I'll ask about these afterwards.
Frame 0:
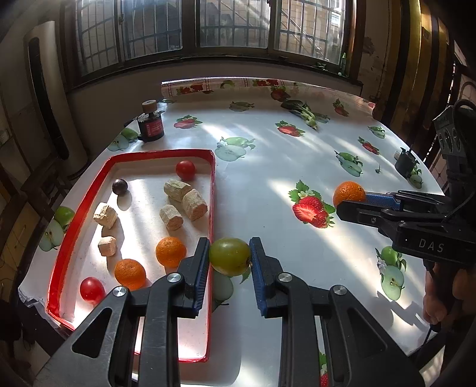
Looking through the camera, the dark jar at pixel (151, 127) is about 37.0 centimeters away.
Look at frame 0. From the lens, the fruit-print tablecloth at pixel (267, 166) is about 32.4 centimeters away.
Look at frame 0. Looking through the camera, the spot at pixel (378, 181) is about 30.7 centimeters away.
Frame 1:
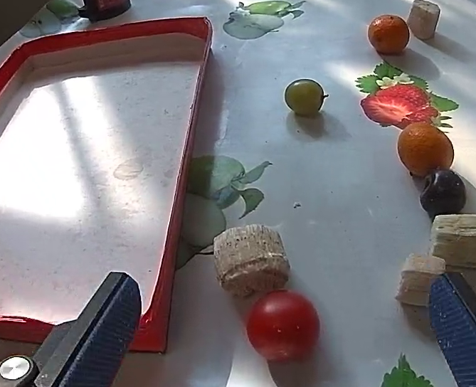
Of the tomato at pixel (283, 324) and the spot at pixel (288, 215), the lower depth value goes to the tomato at pixel (283, 324).
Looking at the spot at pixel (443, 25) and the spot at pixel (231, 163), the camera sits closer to the spot at pixel (231, 163).
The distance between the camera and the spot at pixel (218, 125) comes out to 31.3 centimeters.
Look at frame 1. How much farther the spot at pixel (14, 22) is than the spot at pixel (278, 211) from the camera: 146.1 centimeters.
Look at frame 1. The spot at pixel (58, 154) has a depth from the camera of 30.9 centimeters.
